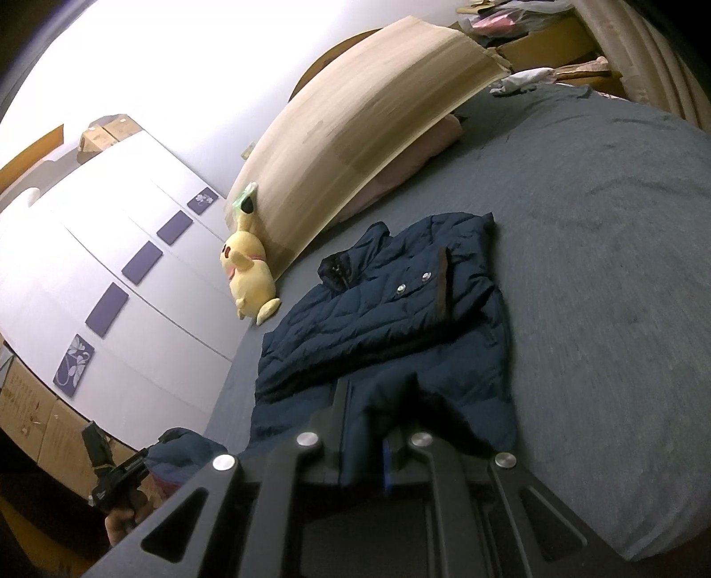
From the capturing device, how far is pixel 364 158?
0.661m

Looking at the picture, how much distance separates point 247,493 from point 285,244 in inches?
37.22

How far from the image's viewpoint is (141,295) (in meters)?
1.262

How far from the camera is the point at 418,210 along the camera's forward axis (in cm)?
55.4

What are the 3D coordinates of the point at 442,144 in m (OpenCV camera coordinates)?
(0.240, -0.475, 0.641)

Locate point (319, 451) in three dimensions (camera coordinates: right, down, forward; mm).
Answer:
(-12, 44, 77)

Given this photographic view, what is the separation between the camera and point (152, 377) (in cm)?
116.4

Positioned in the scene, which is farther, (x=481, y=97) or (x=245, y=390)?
(x=481, y=97)

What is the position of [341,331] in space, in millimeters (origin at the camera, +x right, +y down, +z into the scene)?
(-22, 26, 360)

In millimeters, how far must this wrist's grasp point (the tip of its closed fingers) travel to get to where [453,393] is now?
130

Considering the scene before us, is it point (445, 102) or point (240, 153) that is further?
point (240, 153)

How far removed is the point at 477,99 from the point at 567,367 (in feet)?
3.891

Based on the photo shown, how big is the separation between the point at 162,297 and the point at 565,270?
6.031ft

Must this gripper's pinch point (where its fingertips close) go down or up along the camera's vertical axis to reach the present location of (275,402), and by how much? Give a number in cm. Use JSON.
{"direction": "down", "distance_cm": 12.0}

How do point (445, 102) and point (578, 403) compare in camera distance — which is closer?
point (578, 403)

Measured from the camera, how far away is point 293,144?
740 millimetres

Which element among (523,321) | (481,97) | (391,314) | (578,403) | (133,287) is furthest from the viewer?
(133,287)

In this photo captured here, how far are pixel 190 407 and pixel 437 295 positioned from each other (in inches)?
61.12

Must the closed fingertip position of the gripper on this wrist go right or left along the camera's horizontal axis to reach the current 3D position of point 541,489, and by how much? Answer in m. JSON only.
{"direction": "right", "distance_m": 0.050}

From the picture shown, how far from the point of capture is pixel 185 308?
1473 millimetres

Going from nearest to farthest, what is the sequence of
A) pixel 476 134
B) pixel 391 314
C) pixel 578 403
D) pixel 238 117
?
1. pixel 578 403
2. pixel 391 314
3. pixel 476 134
4. pixel 238 117

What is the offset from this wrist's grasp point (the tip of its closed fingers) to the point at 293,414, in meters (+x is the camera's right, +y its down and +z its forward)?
(-0.096, 0.115, 0.244)

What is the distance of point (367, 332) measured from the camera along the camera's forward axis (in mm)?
330

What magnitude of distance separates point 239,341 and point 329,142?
4.710 feet

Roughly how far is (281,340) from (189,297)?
1.365m

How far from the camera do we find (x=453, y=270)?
0.987 feet

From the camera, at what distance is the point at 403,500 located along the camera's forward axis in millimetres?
70
